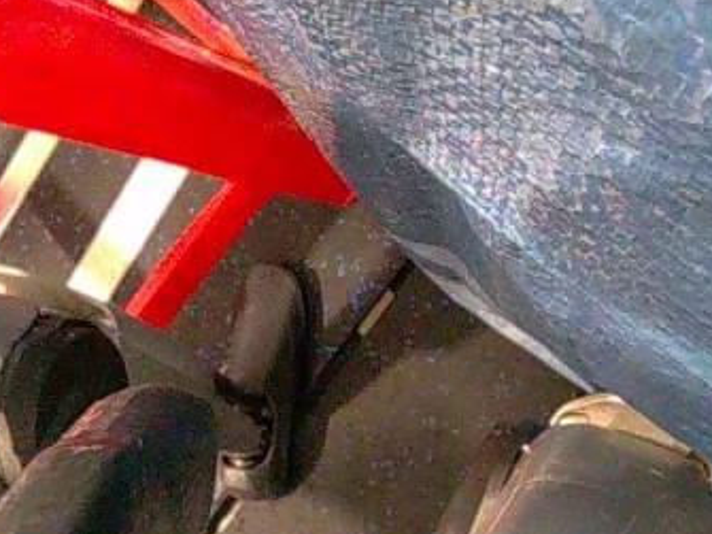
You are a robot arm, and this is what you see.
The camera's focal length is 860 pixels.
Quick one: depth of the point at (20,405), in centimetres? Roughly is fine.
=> ~35 centimeters.
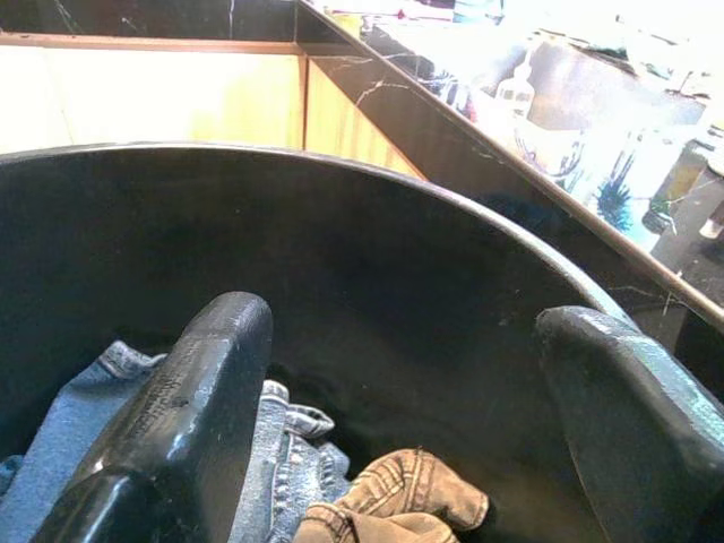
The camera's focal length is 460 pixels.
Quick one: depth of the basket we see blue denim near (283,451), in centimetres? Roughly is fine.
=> ~30 centimeters.
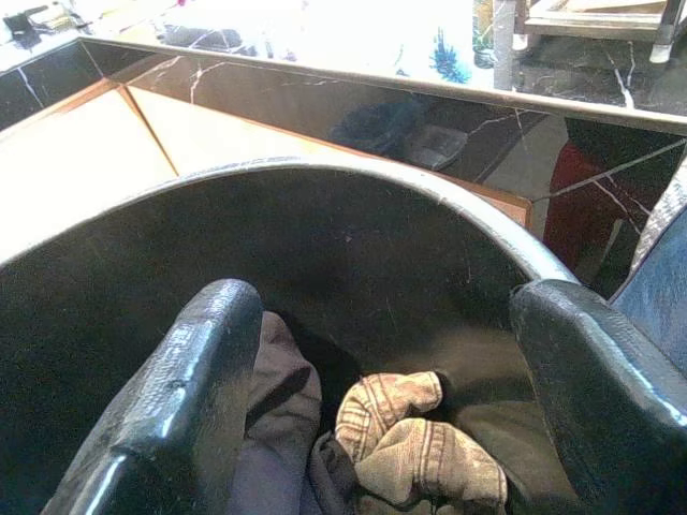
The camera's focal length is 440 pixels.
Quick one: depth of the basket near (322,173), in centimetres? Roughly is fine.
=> ~20 centimeters.
